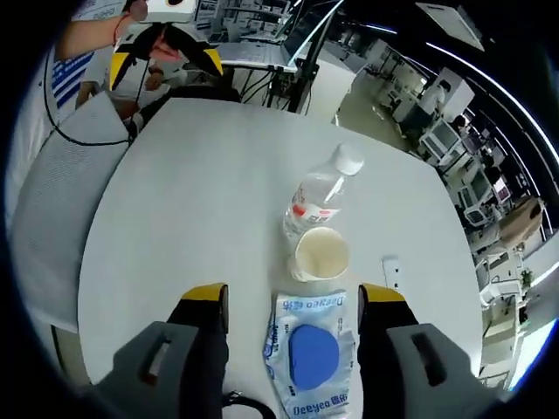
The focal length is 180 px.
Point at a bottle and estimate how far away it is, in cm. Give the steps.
Position in the image: (317, 198)
Endpoints: (301, 181), (341, 204)
Size in the image = √((341 − 301)² + (204 − 181)²) = 46 px
Actual size ≈ 5.4 cm
Distance = focal length × actual size ÷ size in the image = 180 × 5.4 ÷ 46 = 21.1 cm
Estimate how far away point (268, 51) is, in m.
0.448
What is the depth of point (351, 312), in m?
0.250
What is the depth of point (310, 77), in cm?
52.2
